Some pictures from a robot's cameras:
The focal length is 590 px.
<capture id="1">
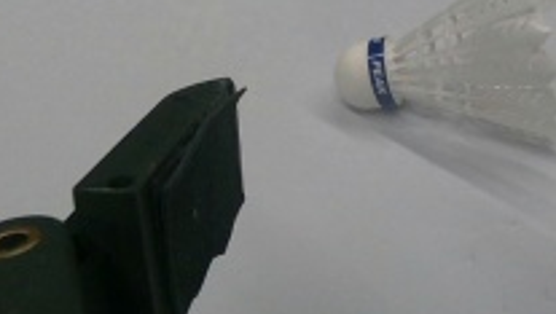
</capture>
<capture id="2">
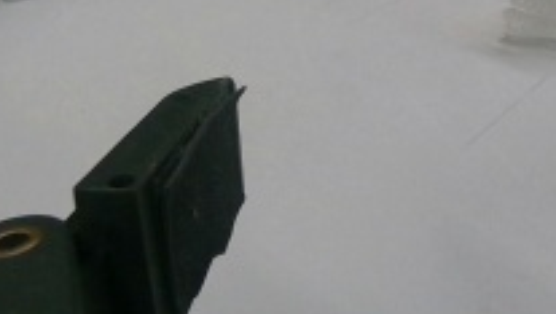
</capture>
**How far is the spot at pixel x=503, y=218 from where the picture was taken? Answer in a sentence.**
Relative to the camera, the spot at pixel x=503, y=218 sits at a depth of 201 millimeters.

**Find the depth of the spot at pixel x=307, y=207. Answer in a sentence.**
In this image, the depth of the spot at pixel x=307, y=207 is roughly 217 millimeters.

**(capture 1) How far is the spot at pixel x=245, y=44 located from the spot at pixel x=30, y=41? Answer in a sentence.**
Taking depth into account, the spot at pixel x=245, y=44 and the spot at pixel x=30, y=41 are 99 millimeters apart.

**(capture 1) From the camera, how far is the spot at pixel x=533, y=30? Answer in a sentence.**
From where the picture was taken, the spot at pixel x=533, y=30 is about 164 millimeters away.

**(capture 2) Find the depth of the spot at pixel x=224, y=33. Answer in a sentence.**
The distance from the camera to the spot at pixel x=224, y=33 is 342 millimeters.

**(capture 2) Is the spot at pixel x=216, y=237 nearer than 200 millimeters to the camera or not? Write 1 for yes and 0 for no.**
1

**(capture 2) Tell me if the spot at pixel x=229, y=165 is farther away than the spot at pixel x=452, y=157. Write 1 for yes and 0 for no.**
0

